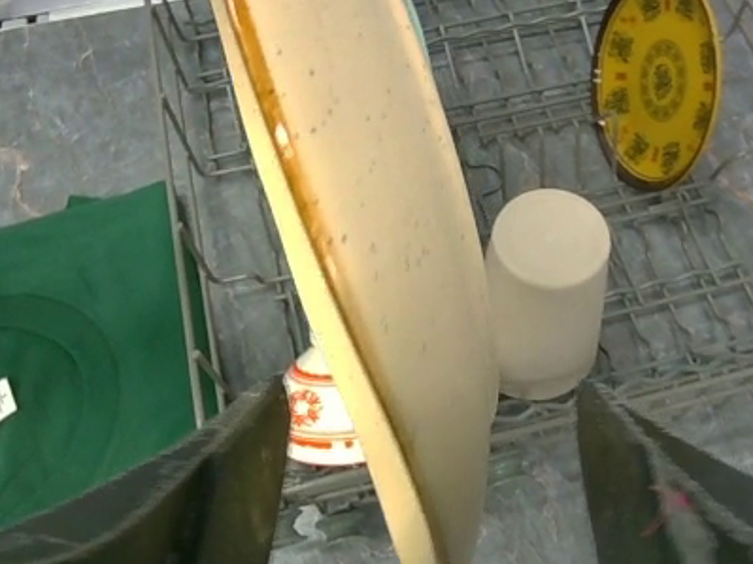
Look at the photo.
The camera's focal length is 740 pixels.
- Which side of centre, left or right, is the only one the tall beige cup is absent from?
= left
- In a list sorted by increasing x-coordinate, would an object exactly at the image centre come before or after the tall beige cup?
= before
